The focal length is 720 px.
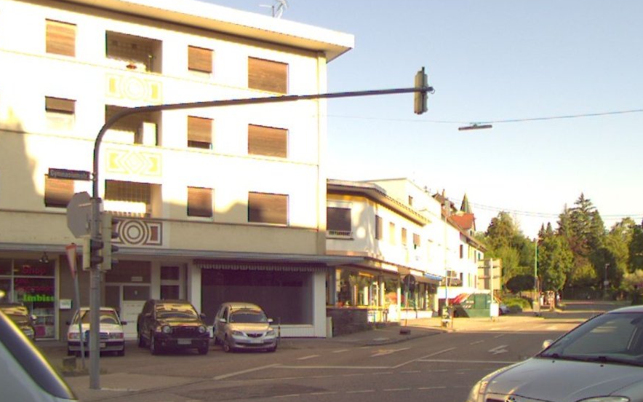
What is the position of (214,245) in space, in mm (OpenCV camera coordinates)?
(-4360, 1738, 29089)

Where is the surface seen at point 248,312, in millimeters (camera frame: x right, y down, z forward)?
(-2667, 3885, 25709)

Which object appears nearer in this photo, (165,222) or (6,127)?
(6,127)

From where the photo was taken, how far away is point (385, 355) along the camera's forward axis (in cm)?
1933

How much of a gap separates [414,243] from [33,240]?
3226cm

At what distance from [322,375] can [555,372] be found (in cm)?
954

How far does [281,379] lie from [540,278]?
6811 cm

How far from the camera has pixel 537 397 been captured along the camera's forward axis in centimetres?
539

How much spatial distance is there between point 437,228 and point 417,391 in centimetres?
4847

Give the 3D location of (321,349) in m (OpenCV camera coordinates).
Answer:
(0.02, 4.48, 22.27)

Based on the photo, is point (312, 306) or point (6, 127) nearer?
point (6, 127)

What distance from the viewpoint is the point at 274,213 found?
31007mm

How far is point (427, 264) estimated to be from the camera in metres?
54.6

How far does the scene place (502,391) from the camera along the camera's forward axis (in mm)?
5614

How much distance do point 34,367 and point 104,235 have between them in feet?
40.2

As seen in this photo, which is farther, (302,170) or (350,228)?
(350,228)

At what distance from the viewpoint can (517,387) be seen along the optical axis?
5559 millimetres

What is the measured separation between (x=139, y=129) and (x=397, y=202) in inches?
807

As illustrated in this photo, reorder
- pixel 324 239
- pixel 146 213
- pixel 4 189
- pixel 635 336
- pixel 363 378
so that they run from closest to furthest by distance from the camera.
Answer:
pixel 635 336, pixel 363 378, pixel 4 189, pixel 146 213, pixel 324 239

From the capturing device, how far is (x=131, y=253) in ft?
90.3

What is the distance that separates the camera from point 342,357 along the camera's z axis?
18975 mm

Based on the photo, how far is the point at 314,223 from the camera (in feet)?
104

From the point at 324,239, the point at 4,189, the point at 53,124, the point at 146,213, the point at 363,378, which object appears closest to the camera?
the point at 363,378
